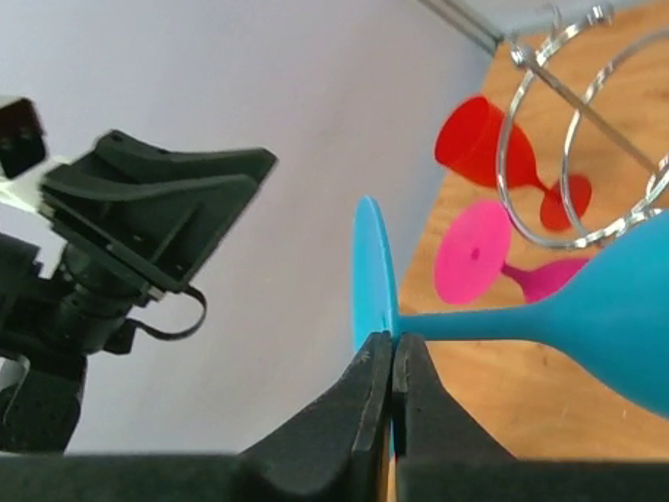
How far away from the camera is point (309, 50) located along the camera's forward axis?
913 mm

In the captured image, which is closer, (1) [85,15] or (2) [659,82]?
(2) [659,82]

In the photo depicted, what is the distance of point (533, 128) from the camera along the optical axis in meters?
0.807

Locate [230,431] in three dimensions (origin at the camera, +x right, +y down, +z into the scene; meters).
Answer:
(-0.145, 0.258, 0.925)

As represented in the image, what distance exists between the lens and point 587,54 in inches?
30.35

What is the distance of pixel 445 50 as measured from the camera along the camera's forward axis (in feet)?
3.271

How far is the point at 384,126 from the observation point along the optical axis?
3.175 ft

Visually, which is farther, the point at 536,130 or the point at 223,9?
the point at 223,9

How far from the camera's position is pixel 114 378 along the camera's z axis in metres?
0.858

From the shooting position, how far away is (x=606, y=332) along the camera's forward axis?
0.562ft

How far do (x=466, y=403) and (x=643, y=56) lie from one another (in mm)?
448

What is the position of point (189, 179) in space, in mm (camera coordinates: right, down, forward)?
(-89, -45, 415)

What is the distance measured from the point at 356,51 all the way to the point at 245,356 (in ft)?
1.550

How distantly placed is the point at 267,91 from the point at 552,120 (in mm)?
390

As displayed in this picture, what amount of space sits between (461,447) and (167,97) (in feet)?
2.730

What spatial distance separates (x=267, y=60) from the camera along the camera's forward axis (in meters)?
0.891

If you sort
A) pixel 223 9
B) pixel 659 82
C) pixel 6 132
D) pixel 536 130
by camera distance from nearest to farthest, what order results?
pixel 6 132, pixel 659 82, pixel 536 130, pixel 223 9

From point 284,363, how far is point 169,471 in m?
0.926

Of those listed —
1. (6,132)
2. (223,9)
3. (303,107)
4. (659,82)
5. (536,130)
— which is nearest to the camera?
(6,132)

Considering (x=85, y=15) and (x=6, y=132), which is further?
(x=85, y=15)

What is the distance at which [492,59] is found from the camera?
3.379 ft

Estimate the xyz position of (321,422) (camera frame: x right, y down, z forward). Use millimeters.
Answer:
(-2, 25, 91)

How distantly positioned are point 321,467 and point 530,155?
2.033ft
